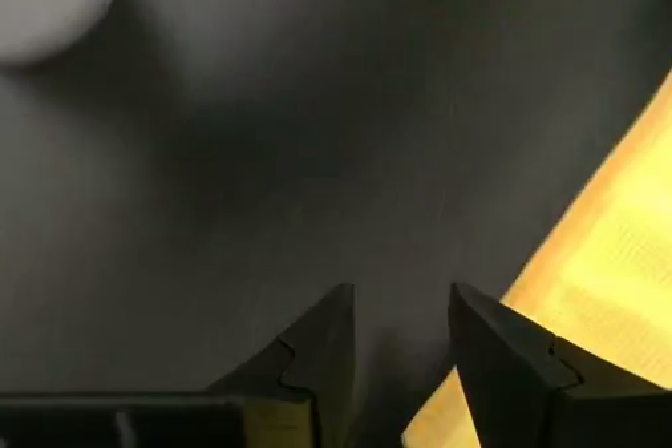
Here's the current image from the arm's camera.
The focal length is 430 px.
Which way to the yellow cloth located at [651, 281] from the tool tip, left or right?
right
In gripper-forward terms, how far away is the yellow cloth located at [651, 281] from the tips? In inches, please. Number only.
0.8
